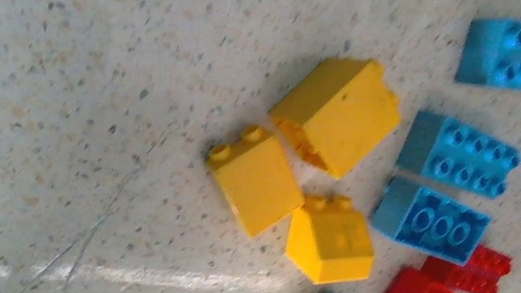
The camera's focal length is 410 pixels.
The small yellow brick near (x=329, y=245) has a width of 1.6 in.
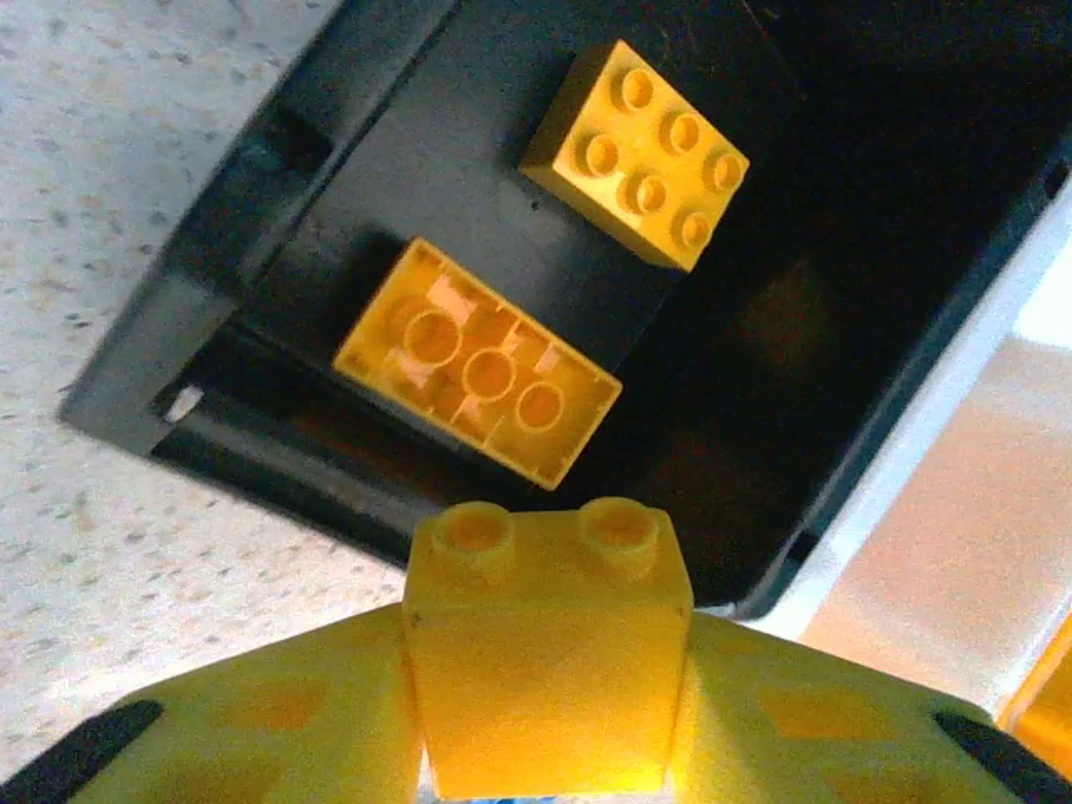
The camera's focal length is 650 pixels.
The smaller yellow brick near (x=623, y=149) has a width of 1.4 in.
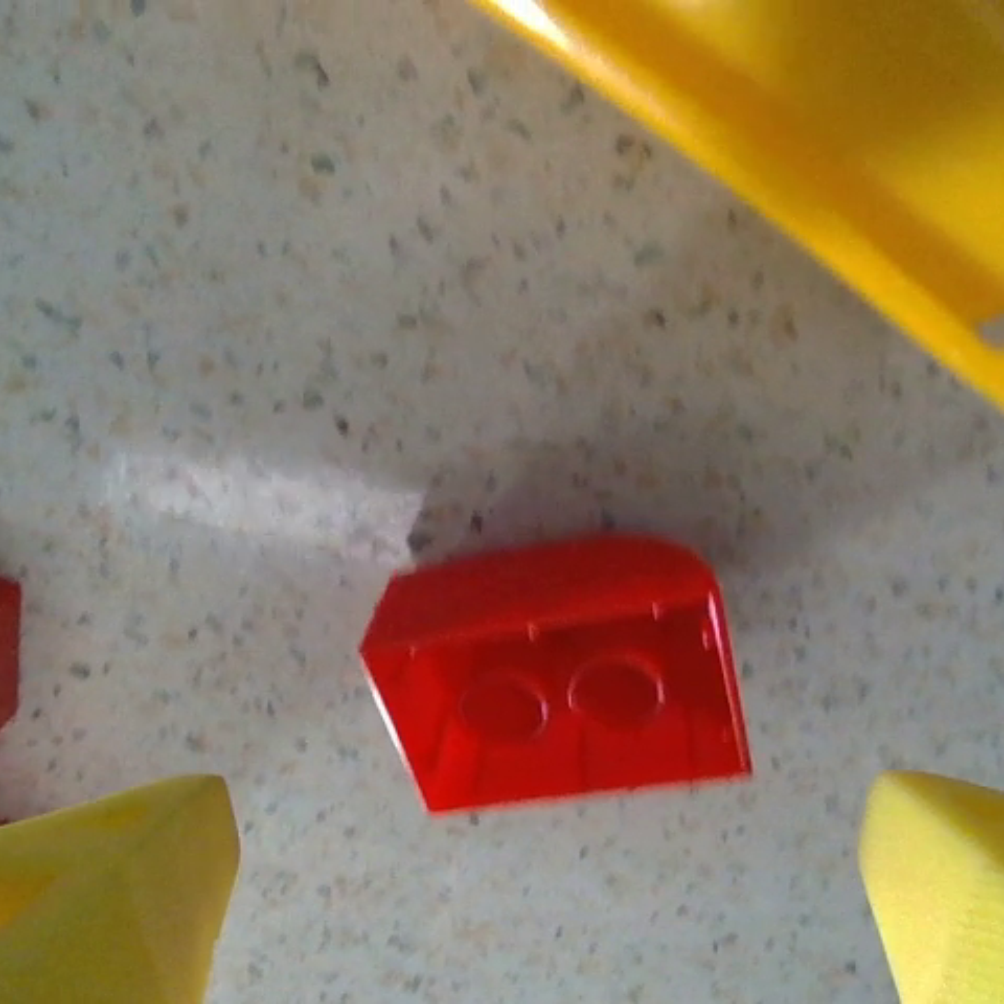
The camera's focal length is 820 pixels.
The small red lego near (x=553, y=670) has a width of 1.9 in.
